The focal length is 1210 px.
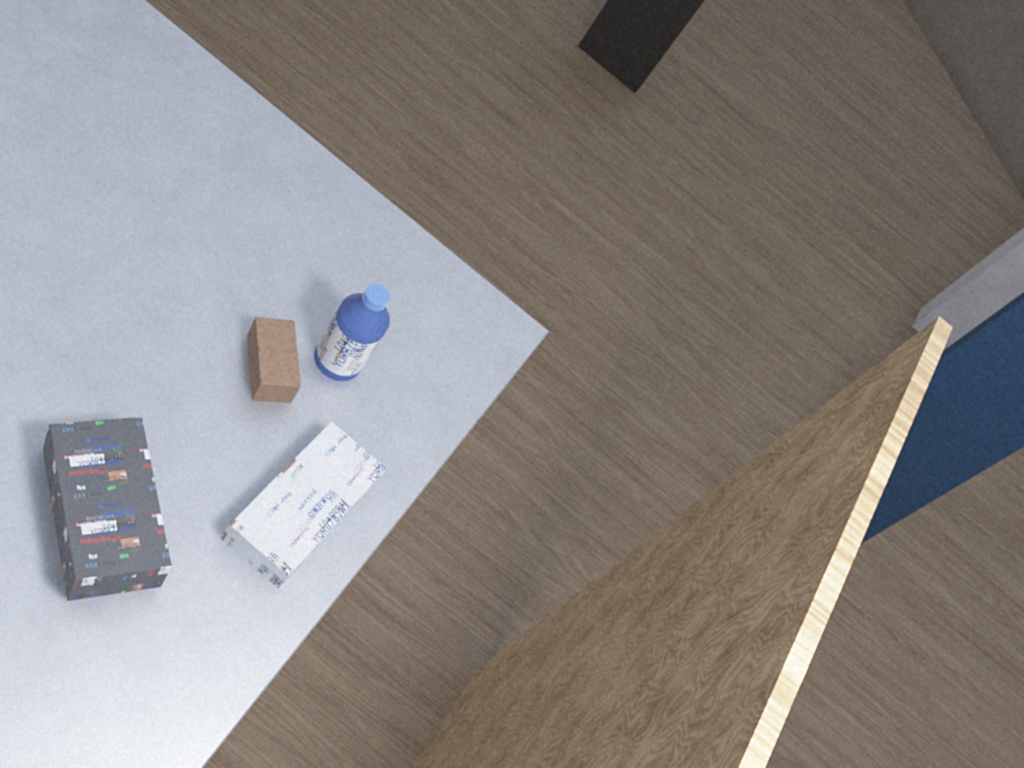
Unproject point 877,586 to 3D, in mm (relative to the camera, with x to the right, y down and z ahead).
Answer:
(913, 506, 3011)

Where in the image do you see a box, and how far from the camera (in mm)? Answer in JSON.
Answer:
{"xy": [105, 507], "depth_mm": 1245}

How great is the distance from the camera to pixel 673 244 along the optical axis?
331.5cm

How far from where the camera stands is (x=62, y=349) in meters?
1.378

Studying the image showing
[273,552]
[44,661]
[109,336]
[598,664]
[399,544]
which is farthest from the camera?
[399,544]

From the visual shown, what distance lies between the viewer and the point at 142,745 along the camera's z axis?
120.5cm

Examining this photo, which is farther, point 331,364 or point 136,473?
point 331,364

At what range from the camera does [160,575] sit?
125.7 cm

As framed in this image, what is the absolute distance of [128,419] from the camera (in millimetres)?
1304

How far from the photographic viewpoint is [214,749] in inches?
48.51

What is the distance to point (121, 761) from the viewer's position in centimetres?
118.9

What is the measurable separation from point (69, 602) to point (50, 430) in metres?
0.180

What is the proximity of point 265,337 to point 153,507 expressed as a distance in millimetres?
272

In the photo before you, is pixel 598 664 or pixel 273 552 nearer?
pixel 273 552

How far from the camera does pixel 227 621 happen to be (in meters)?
1.304

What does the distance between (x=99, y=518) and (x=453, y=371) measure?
52.4cm

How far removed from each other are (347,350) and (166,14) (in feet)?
6.026

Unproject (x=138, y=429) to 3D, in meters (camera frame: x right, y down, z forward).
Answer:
(-0.404, 0.049, 1.303)
